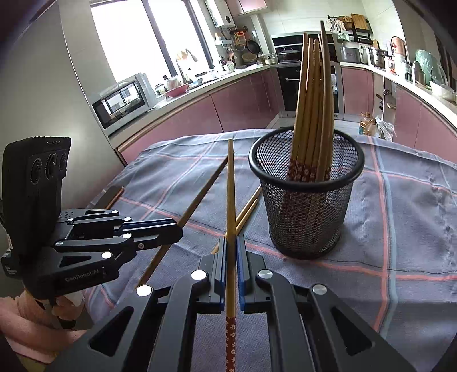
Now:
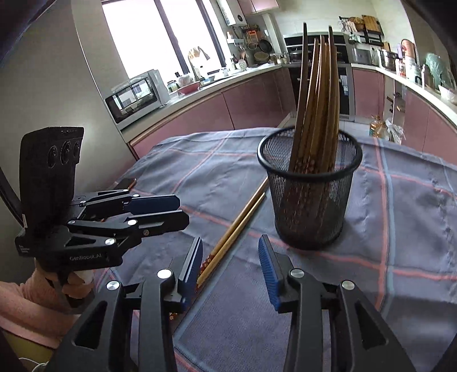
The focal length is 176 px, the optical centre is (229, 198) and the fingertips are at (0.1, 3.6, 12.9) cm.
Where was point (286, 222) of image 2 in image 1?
[281, 231]
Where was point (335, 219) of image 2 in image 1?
[334, 226]
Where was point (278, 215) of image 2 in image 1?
[272, 224]
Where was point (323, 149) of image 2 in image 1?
[318, 152]
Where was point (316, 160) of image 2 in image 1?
[311, 164]
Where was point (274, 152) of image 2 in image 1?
[265, 156]
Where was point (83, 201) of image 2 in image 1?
[71, 218]
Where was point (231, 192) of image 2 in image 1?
[222, 198]
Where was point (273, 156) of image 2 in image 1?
[264, 160]
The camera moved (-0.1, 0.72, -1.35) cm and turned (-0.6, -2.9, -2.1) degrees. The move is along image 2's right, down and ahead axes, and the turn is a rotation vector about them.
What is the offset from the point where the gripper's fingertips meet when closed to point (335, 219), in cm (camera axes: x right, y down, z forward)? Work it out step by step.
In image 1: (334, 226)
Lens distortion: large, but it mostly cancels out here
Without the rotation = (334, 226) rotated by (0.6, 2.9, 2.1) degrees = (345, 229)
Parallax in x = 345 − 335 = 10 px
Pixels from centre = 345 − 229 = 116 px
Depth = (focal length × move right − pixels from centre × move ahead) ÷ parallax = (176 × (-0.1) − 116 × (-1.35)) ÷ 10 = (-17.6 − (-156.6)) ÷ 10 = 139 ÷ 10 = 13.9 cm
Right of the camera ≈ 9.7 cm
Down from the camera ≈ 2.0 cm
From the fingertips = (right, down, depth) − fingertips = (9.7, 2.0, 13.9) − (0.1, 3.6, 12.9) = (9.6, -1.6, 1.0) cm
Between the fingers? no
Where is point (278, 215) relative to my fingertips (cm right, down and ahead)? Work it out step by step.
In image 1: (272, 224)
Lens distortion: small
Without the rotation = (272, 224) rotated by (0.6, 2.9, 2.1) degrees = (281, 224)
Parallax in y = 224 − 215 = 9 px, too small to triangulate
Depth ≈ 17.2 cm
Right of the camera = (x − centre x) × depth ÷ focal length = (278 − 229) × 17.2 ÷ 176 = 4.8 cm
Down from the camera = (y − centre y) × depth ÷ focal length = (215 − 198) × 17.2 ÷ 176 = 1.7 cm
From the fingertips = (right, down, depth) − fingertips = (4.8, 1.7, 17.2) − (0.1, 3.6, 12.9) = (4.7, -1.9, 4.3) cm
Between the fingers? no
